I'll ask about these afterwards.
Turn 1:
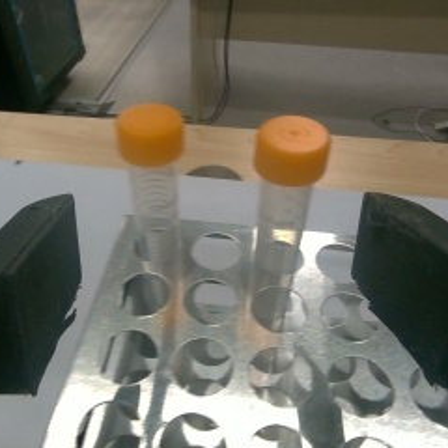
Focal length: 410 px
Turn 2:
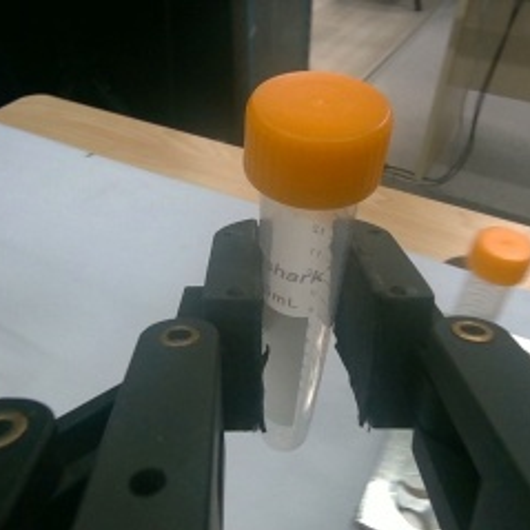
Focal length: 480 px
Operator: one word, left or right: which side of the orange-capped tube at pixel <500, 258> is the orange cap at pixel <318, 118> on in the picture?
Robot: left
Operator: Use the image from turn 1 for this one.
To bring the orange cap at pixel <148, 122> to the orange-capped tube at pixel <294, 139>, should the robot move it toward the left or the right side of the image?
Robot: right
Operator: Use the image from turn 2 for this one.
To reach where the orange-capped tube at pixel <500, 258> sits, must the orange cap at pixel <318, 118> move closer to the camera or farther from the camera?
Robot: farther
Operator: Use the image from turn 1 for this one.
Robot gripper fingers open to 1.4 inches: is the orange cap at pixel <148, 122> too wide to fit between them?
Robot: no
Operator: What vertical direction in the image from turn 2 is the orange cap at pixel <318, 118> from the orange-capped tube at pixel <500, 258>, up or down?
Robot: up
